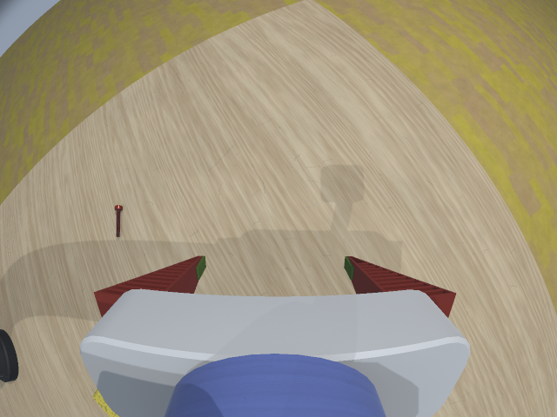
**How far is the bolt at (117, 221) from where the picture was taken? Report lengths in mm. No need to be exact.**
261 mm.

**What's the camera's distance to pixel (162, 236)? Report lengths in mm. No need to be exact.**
258 mm.

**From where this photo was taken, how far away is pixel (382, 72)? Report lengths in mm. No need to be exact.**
286 mm.

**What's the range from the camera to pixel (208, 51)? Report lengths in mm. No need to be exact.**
323 mm.

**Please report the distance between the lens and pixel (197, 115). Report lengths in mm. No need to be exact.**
293 mm.

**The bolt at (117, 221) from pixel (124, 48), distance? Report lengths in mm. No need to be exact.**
1580 mm.

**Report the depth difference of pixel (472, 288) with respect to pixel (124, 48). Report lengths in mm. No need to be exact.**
-1032 mm.

